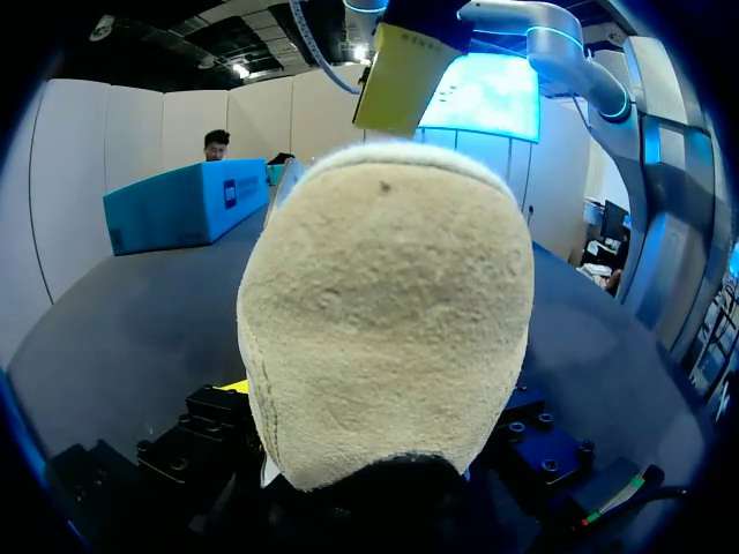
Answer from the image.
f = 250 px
Question: So how far away from us is pixel (355, 79) in this picture?
(1) 1.656m
(2) 2.806m
Answer: 1

Question: So how far away from us is pixel (260, 226) in this picture?
(1) 0.939m
(2) 0.439m
Answer: 2

Question: So how far away from us is pixel (240, 272) in this picture?
(1) 0.264m
(2) 0.161m
Answer: 1

Question: So how far away from us is pixel (546, 170) in this picture?
(1) 0.403m
(2) 3.779m
(3) 1.792m
(4) 0.850m
Answer: 3

Question: So how far away from us is pixel (527, 171) in this picture?
(1) 1.851m
(2) 1.188m
Answer: 1

Question: So how far away from us is pixel (202, 230) in this picture?
(1) 0.228m
(2) 0.334m
Answer: 2

